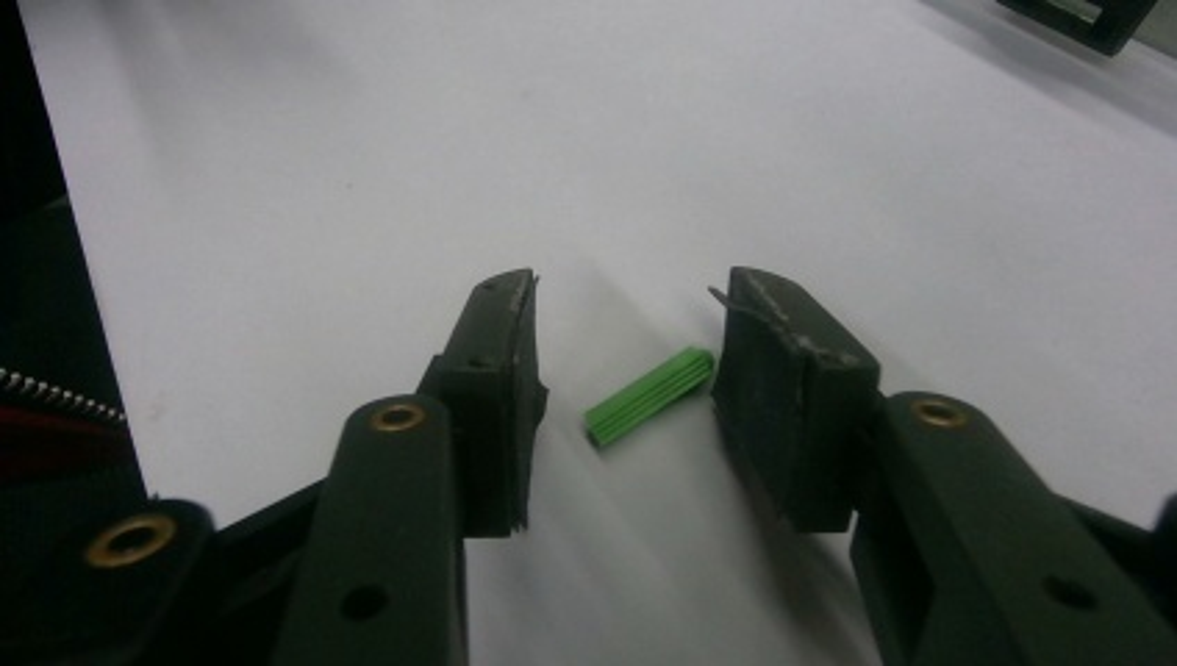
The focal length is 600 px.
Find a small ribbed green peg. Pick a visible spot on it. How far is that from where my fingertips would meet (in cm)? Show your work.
Where the fingertips would meet: at (635, 379), depth: about 11.2 cm
Small ribbed green peg: at (648, 398), depth: about 10.6 cm
Forward = object depth - fingertip depth = 10.6 - 11.2 = -0.6 cm
Right of the fingertips: about 0.2 cm
Down from the fingertips: about 0.3 cm
Distance = sqrt(forward^2 + right^2 + down^2) = sqrt((-0.6)^2 + 0.2^2 + 0.3^2) = 0.7 cm
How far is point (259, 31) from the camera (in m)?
0.192
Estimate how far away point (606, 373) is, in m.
0.114
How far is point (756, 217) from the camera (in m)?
0.123
